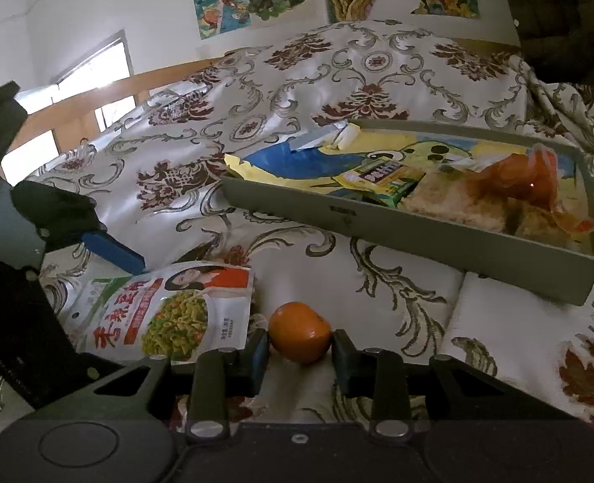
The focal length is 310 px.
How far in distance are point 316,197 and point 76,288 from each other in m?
0.215

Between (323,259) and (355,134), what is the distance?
29.3 cm

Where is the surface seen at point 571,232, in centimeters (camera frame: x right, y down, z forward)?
(17.7, -1.0, 14.7)

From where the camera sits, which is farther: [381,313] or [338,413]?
[381,313]

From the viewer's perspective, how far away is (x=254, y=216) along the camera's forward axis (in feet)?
0.989

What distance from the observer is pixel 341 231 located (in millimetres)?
246

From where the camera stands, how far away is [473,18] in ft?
2.404

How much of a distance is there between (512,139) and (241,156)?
0.363 m

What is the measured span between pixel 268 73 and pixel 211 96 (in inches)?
5.26

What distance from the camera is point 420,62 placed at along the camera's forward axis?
530 millimetres

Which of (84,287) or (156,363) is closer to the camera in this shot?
(156,363)

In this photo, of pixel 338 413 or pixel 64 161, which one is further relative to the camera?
pixel 64 161

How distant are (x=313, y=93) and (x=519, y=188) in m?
0.465

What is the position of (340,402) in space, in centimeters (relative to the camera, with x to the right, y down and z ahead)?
(2.1, 7.7, 13.7)

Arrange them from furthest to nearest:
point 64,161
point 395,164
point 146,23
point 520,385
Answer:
point 146,23
point 64,161
point 395,164
point 520,385

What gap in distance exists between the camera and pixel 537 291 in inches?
5.94

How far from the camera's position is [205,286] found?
0.209 metres

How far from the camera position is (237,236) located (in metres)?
0.271

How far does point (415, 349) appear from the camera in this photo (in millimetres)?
155

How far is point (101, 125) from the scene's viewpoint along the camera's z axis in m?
0.617

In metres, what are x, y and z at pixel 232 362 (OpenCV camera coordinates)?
(-0.021, 0.038, 0.095)

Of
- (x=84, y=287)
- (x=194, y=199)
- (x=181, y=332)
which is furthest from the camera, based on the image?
(x=194, y=199)

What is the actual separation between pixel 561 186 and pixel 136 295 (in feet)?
1.328
